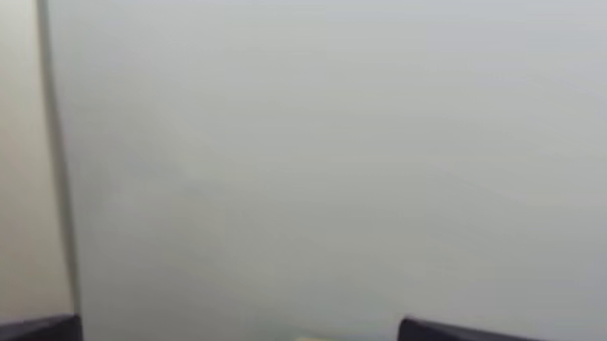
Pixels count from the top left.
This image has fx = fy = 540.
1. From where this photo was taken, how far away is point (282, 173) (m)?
0.622 m
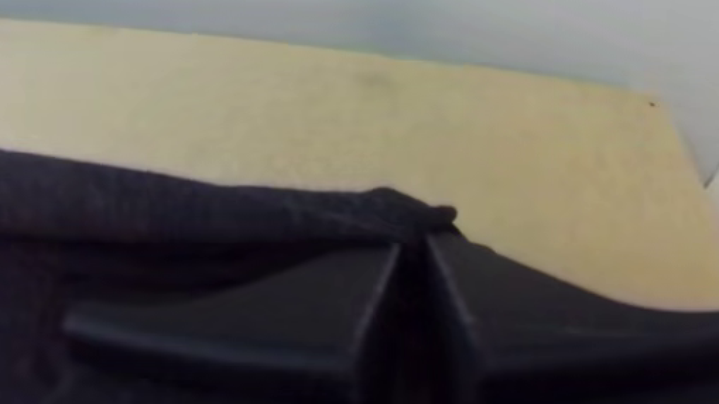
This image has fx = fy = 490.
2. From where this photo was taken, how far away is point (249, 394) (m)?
0.042 m
